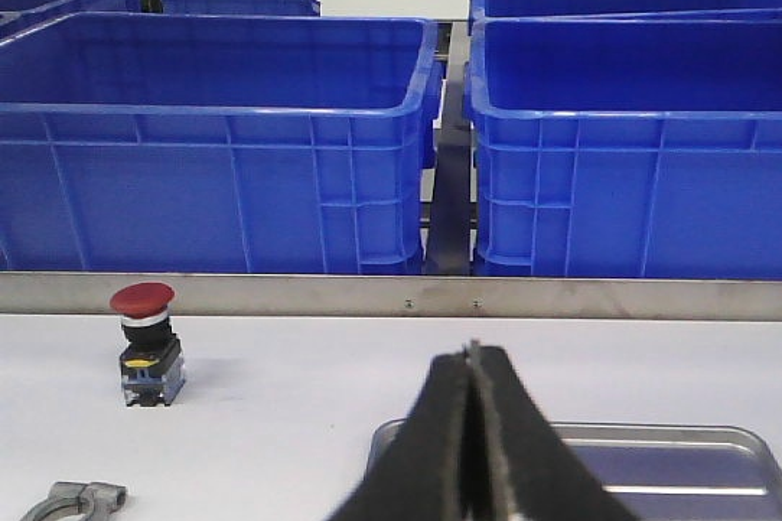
Moving the tray @ [693, 472] horizontally to reach the button @ [146, 342]: right or left? -> left
If someone slid the tray @ [693, 472] over to the button @ [146, 342], would it travel up or down in the frame? -> up
Would advancing the gripper 45 cm along its pointing direction carry the fingertips beyond the point level with the tray @ [693, 472]? Yes or no? -> yes
